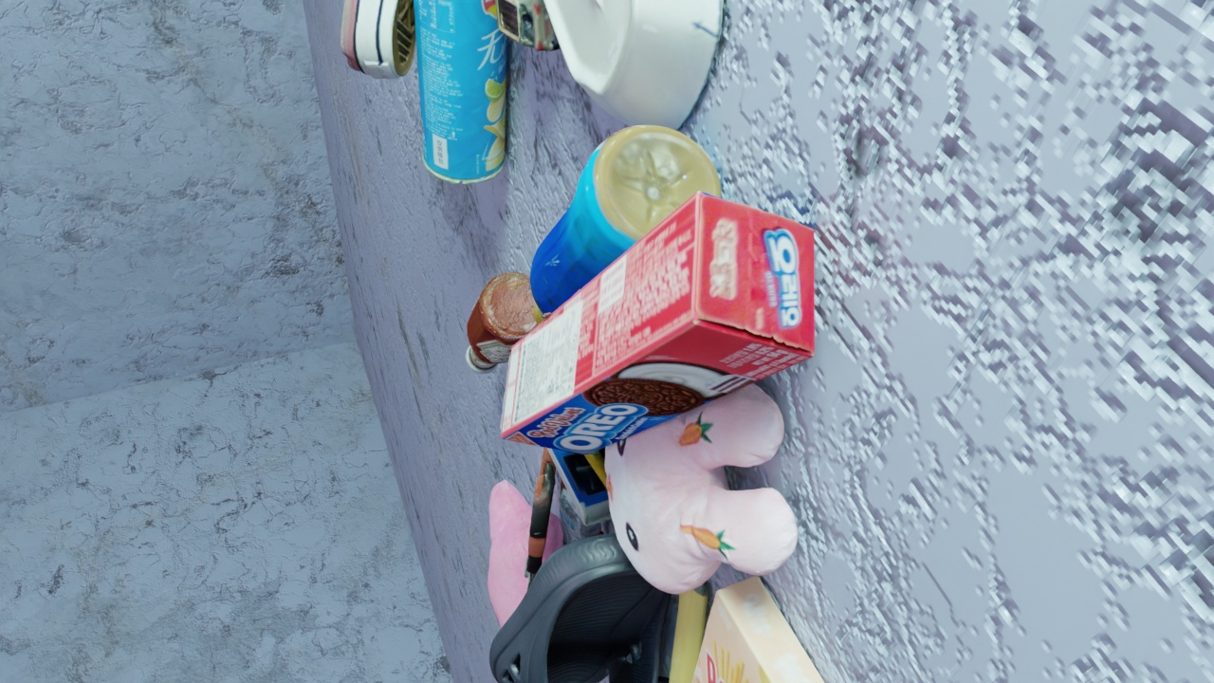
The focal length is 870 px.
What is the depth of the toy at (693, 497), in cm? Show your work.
Edge pixels: (605, 470), (784, 430)
Physical size ≈ 9.5 cm
Size in pixels = √((784 − 605)² + (470 − 430)²) = 183 px
Depth = focal length × physical size ÷ size in pixels = 870 × 9.5 ÷ 183 = 45.2 cm
